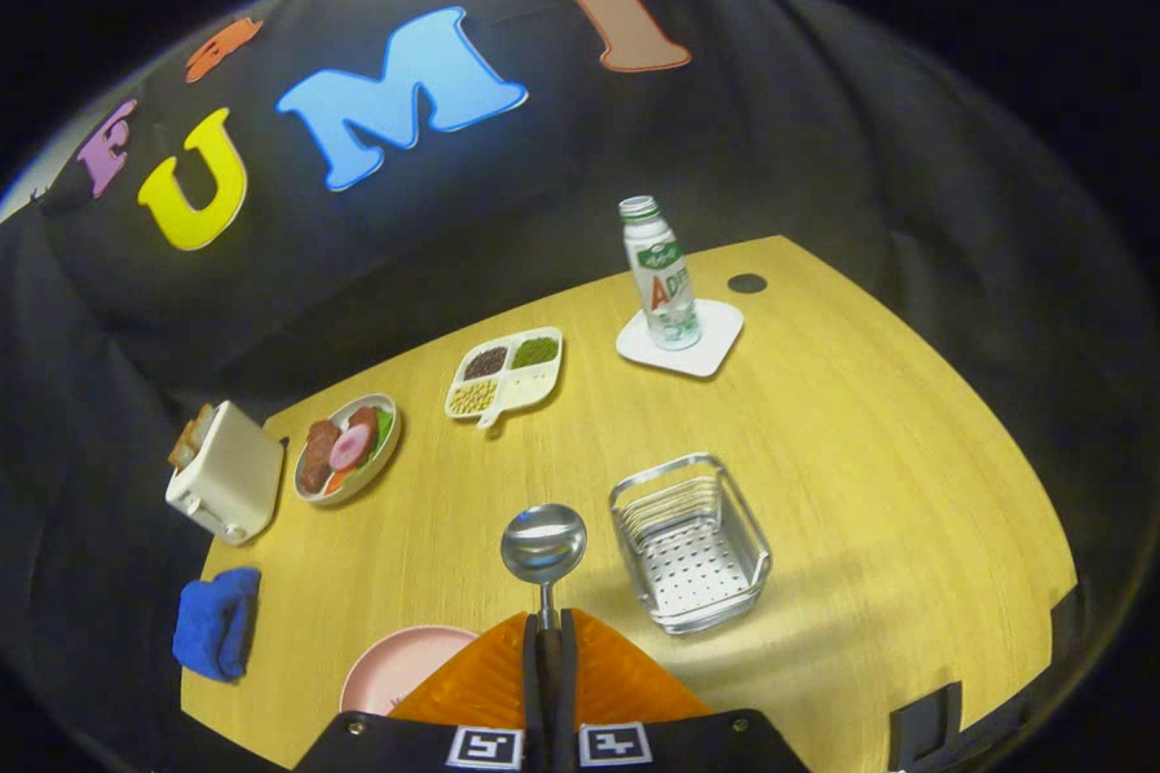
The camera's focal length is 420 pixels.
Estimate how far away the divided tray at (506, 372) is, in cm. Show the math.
True size ≈ 17.4 cm
Edge pixels: (444, 406), (564, 346)
Size in the image = √((564 − 444)² + (406 − 346)²) = 134 px
Distance from the camera = focal length × true size / size in the image = 420 × 17.4 / 134 = 54.5 cm
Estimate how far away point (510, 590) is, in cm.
32.0
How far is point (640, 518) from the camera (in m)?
0.270
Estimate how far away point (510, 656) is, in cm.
11.0
